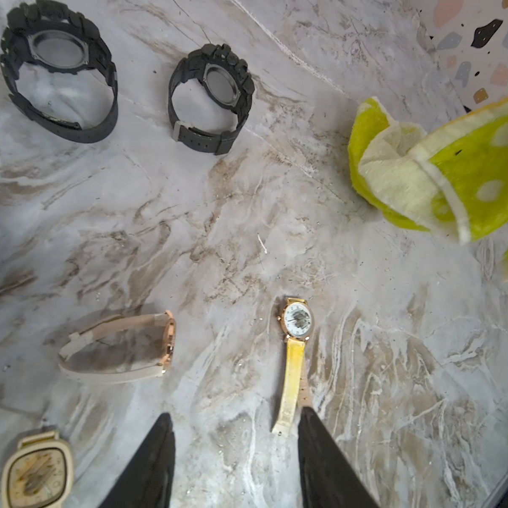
Pulling the tan square-dial watch at (36, 472) toward the side edge of the photo it's farthest from: right or left?
Answer:
right
Switching sharp focus from the yellow-strap watch at (296, 322) to the tan square-dial watch at (36, 472), should the focus distance move farther or nearer?
Answer:
nearer
If your eyes travel down the frame, which of the yellow-strap watch at (296, 322) or the tan square-dial watch at (36, 472) is the final one they meet?
Answer:
the tan square-dial watch
Is it accurate to tell a viewer of this photo that the rose-gold watch at (120, 348) sits on the right side of the tan square-dial watch at (36, 472)?
Answer:
yes
Which of the rose-gold watch at (120, 348) or the tan square-dial watch at (36, 472) survives longer if the picture is cropped downward from its top?
Answer:
the tan square-dial watch
If the yellow-strap watch at (296, 322) were nudged slightly to the left from the camera's view, would the yellow-strap watch at (296, 322) and the rose-gold watch at (120, 348) end up closer together or further apart?
Answer:
closer together
